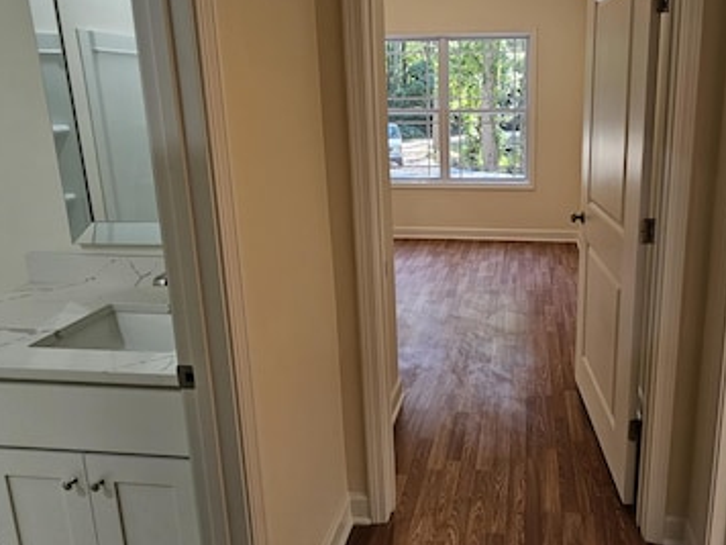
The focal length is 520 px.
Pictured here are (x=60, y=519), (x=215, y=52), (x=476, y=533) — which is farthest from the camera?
(x=476, y=533)

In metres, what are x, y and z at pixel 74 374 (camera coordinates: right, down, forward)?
(-0.66, 0.22, 1.50)

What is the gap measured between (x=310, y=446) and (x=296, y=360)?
0.31 m

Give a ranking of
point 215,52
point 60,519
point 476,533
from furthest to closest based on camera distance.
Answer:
point 476,533
point 60,519
point 215,52

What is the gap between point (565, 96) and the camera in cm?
467

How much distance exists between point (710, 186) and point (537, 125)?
3.74m

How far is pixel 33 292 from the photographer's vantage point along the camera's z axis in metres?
2.03

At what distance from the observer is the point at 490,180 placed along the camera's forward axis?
5250 mm

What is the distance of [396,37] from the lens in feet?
16.6

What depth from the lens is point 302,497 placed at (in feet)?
5.70

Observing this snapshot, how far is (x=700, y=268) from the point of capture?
1471mm

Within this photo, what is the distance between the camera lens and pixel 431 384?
2966 millimetres

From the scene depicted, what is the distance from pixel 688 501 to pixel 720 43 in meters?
1.51

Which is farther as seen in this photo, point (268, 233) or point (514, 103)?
point (514, 103)

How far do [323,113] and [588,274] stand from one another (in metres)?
1.45

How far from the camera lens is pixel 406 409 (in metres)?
2.79

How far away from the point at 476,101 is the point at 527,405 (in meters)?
3.42

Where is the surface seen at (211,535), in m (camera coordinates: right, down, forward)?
(-0.32, 0.59, 1.45)

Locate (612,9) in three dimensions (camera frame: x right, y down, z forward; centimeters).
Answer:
(99, -104, 179)

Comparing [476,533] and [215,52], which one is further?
[476,533]

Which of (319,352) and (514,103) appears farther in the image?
(514,103)

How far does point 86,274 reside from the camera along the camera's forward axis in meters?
2.11

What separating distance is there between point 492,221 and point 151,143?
4.55 meters
